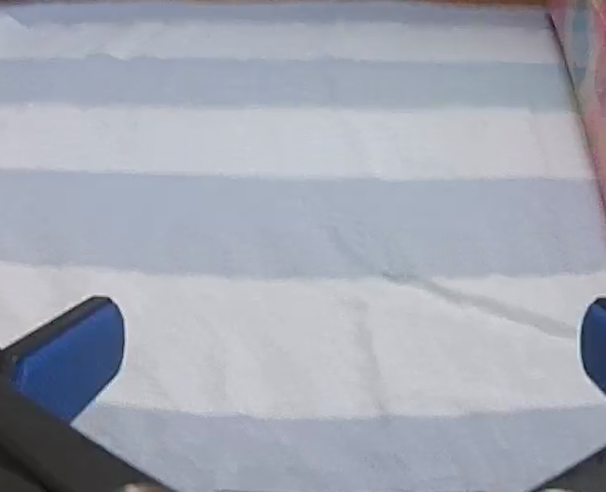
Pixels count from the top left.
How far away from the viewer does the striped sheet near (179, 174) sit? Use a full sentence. The distance between the lens and the striped sheet near (179, 174) is 29.6 cm.
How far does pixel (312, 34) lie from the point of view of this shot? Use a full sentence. The z-distance from the camera to pixel (312, 34) is 41.5 cm.
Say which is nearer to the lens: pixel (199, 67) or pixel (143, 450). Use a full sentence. In the depth comparison of pixel (199, 67) and pixel (143, 450), the closer one is pixel (143, 450).
